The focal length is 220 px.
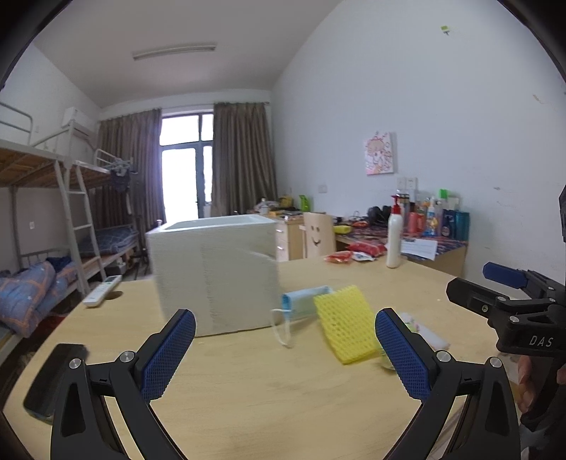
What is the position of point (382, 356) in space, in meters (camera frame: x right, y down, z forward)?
(0.124, 0.140, 0.231)

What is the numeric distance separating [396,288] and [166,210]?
12.592ft

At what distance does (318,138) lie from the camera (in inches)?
86.26

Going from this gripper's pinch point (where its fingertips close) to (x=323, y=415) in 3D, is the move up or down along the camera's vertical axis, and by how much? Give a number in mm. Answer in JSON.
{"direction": "down", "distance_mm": 126}

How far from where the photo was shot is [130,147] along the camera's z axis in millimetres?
2786

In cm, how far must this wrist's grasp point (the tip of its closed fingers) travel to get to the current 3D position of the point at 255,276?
17.2

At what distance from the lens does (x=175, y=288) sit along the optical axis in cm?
26.5

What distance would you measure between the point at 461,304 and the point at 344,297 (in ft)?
0.646

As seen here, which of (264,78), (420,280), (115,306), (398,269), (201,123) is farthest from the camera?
(201,123)

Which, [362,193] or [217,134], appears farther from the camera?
[217,134]

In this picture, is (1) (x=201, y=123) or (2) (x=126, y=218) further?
(1) (x=201, y=123)

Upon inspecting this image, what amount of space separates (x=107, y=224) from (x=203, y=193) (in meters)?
1.909

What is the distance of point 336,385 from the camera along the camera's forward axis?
198 millimetres

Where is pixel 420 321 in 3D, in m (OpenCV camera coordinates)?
(0.224, 0.123, 0.293)

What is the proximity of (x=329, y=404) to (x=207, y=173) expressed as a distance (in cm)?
391.3

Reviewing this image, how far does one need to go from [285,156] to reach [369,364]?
10.930 ft

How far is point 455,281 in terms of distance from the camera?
121 millimetres

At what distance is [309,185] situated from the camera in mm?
2576

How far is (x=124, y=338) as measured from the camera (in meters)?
0.262

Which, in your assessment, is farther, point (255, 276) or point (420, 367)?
point (255, 276)

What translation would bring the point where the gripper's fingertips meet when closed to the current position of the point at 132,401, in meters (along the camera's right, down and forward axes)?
(-0.046, 0.012, -0.089)

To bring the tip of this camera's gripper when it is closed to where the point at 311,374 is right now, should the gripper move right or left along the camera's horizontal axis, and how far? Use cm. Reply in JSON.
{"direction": "right", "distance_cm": 3.1}

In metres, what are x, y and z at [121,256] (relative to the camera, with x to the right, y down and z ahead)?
(-2.353, 0.138, 2.492)

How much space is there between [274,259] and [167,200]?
378.3 cm

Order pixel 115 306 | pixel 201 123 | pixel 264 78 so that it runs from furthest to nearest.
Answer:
pixel 201 123 → pixel 264 78 → pixel 115 306

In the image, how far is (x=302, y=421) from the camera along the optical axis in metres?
0.154

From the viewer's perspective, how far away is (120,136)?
8.739ft
